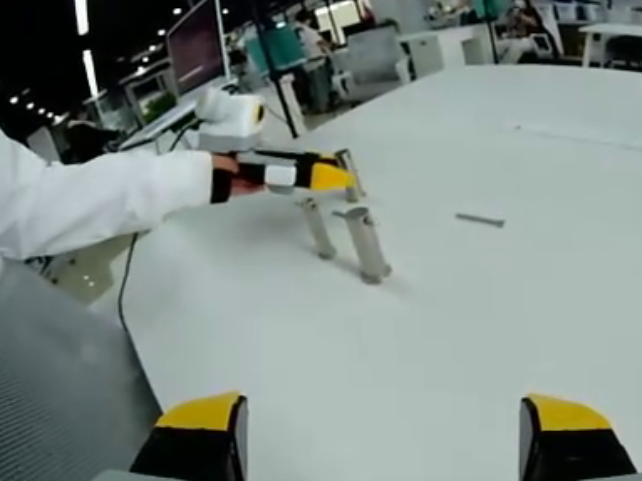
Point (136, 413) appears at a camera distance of 10.6 inches.
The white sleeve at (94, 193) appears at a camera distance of 12.9 inches.
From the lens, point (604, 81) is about 23.1 inches away.
